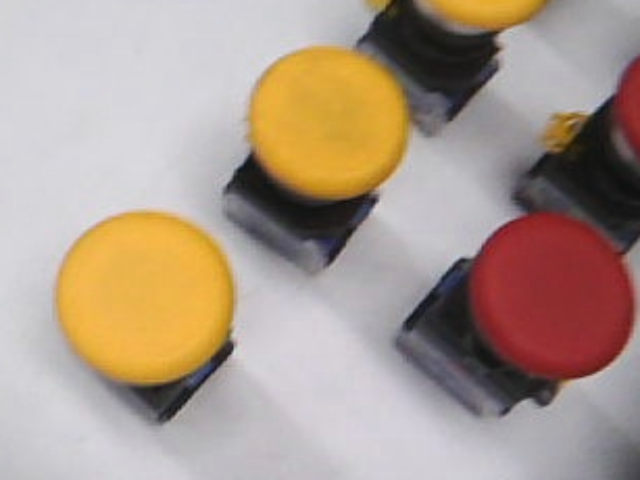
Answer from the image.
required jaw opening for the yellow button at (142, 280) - 3.7 cm
